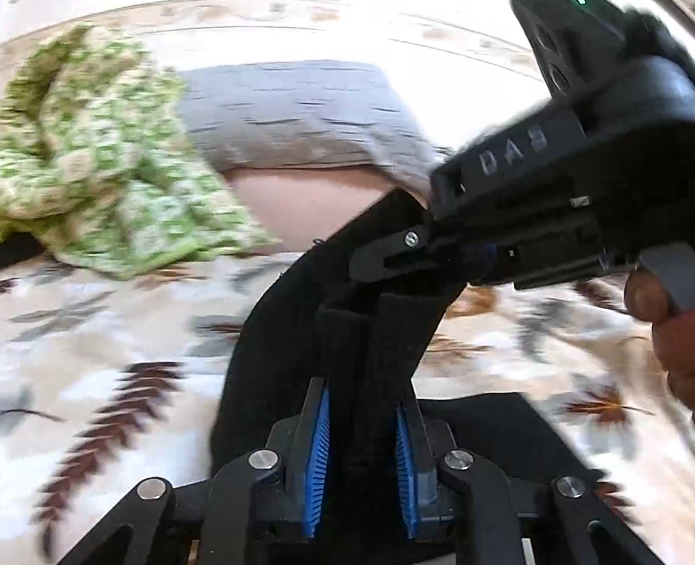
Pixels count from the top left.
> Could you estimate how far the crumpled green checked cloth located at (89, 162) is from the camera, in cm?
Approx. 40.2 centimetres
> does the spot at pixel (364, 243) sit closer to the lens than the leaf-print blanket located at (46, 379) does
Yes
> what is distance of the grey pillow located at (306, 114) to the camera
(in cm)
Approx. 60.7 centimetres
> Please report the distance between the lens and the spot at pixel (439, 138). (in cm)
Approx. 95.7 centimetres
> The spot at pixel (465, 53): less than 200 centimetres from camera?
Yes
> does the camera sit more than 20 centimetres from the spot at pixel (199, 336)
Yes
